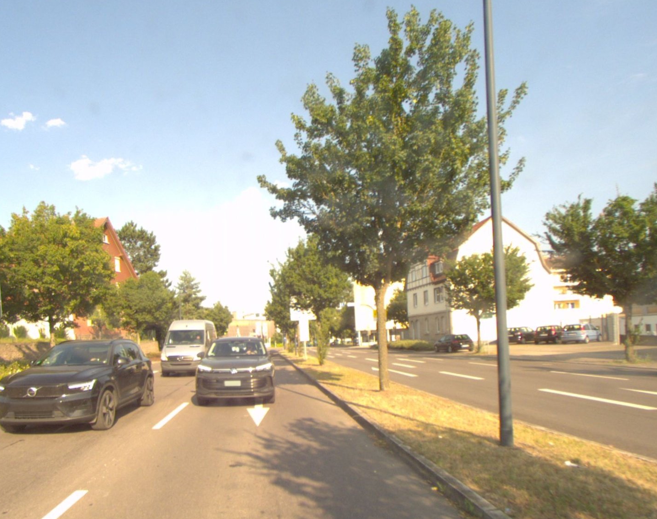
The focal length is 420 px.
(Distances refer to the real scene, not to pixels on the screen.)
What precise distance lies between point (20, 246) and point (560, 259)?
2584 cm

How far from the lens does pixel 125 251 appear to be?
144 feet

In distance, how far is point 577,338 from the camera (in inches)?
1331

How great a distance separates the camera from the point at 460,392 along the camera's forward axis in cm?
1167

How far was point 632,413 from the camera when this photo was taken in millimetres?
8727

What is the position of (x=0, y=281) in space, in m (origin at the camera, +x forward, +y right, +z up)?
(17.57, -15.38, -0.82)

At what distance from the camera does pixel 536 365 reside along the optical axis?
21.0 m

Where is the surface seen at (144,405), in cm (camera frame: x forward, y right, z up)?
(867, -423, -327)

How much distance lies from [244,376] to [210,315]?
47.7m

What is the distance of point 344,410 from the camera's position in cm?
853

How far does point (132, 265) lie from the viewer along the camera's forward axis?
4488 centimetres

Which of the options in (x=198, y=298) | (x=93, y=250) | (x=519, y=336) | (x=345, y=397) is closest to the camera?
(x=345, y=397)

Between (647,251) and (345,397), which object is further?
(647,251)

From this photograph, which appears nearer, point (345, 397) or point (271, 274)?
point (345, 397)

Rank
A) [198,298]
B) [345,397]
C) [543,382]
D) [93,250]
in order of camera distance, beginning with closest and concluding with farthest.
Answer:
[345,397], [543,382], [93,250], [198,298]

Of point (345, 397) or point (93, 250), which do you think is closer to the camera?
point (345, 397)

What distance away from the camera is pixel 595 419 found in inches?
321

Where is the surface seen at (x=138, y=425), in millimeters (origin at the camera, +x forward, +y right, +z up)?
(7399, -3787, -3217)

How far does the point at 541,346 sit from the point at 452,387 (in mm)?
24803

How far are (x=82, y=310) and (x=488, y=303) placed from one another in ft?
84.4

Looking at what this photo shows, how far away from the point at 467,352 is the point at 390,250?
2657 centimetres

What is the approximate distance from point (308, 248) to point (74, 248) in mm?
11482

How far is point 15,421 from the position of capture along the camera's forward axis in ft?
17.9
